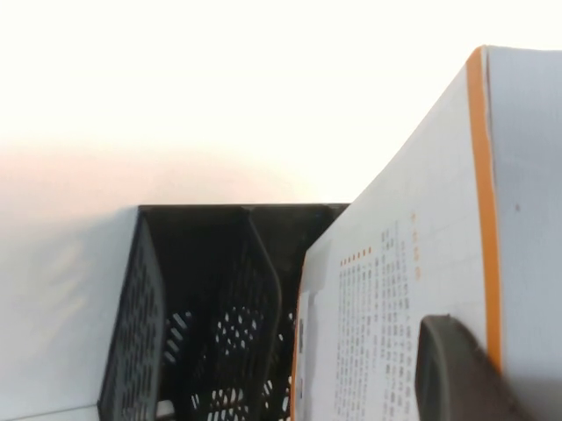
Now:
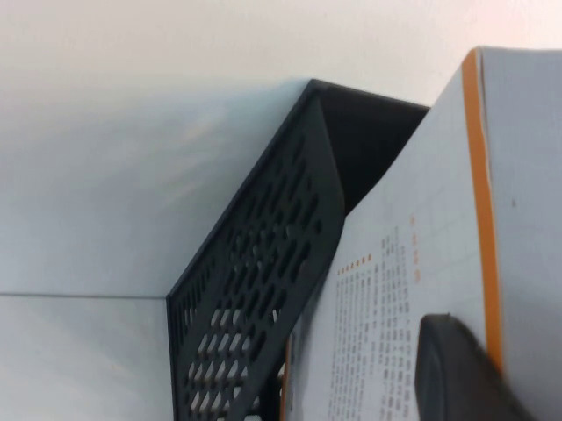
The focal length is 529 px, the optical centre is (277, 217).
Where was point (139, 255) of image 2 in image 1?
[59, 371]
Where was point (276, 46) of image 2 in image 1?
[103, 190]
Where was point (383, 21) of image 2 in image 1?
[175, 157]
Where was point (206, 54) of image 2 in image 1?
[53, 207]
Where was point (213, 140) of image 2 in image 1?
[84, 264]
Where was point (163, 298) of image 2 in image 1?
[94, 405]
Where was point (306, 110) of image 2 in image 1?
[140, 228]
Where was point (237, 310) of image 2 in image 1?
[132, 394]
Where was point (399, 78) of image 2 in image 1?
[208, 189]
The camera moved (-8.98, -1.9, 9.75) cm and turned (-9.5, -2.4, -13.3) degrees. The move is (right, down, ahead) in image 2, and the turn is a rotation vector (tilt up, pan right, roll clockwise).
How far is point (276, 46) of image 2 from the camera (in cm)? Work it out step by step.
Match in image 1: (103, 190)
Lens distortion: small
Without the rotation = (103, 190) rotated by (9.5, 2.4, 13.3) degrees = (144, 64)
Disparity in x = 144 - 276 = -132 px
Pixels from centre = 144 - 277 = -133 px
Depth = (focal length × move right - pixels from centre × move ahead) / disparity = (529 × (-8.98) - (-133) × 9.75) / (-132) = (-4750.42 - (-1296.75)) / (-132) = -3453.67 / (-132) = 26.2 cm
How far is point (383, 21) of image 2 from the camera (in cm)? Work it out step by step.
Match in image 1: (175, 157)
Lens distortion: small
Without the rotation = (175, 157) rotated by (9.5, 2.4, 13.3) degrees = (222, 47)
Disparity in x = 222 - 383 = -161 px
Pixels from centre = 222 - 277 = -55 px
Depth = (focal length × move right - pixels from centre × move ahead) / disparity = (529 × (-8.98) - (-55) × 9.75) / (-161) = (-4750.42 - (-536.25)) / (-161) = -4214.17 / (-161) = 26.2 cm
